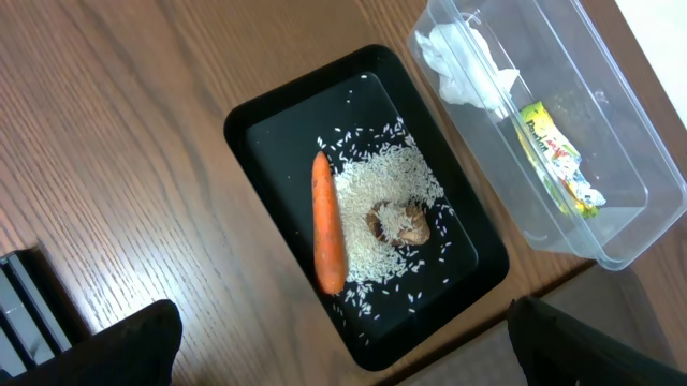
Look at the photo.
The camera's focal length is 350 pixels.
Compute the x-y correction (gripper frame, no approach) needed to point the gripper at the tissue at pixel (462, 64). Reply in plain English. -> Aligning the claw with the tissue at pixel (462, 64) in the gripper's own frame takes 11.3 centimeters to the right and 3.6 centimeters up.
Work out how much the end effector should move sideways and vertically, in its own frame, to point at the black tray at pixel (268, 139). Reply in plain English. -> To line the gripper up with the black tray at pixel (268, 139) in its own frame, it should move 7.7 centimeters to the left and 3.2 centimeters down.
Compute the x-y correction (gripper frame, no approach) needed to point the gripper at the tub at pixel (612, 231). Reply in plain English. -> The alignment correction needed for the tub at pixel (612, 231) in the end effector's frame is 26.9 centimeters to the right and 11.5 centimeters down.
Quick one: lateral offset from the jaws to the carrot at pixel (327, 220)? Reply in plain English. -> About 1.7 centimeters to the left.
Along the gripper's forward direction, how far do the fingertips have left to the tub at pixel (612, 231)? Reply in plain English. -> The tub at pixel (612, 231) is 22.7 centimeters ahead.
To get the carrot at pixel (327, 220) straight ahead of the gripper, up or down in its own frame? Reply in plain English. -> In the end effector's frame, the vertical direction toward the carrot at pixel (327, 220) is down.
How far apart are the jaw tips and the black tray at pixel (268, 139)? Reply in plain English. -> Estimated at 27.8 centimeters.
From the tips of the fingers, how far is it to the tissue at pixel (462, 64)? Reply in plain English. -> Around 31.2 centimeters to the tissue at pixel (462, 64).
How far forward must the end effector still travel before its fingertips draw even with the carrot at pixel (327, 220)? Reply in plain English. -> About 21.6 centimeters.
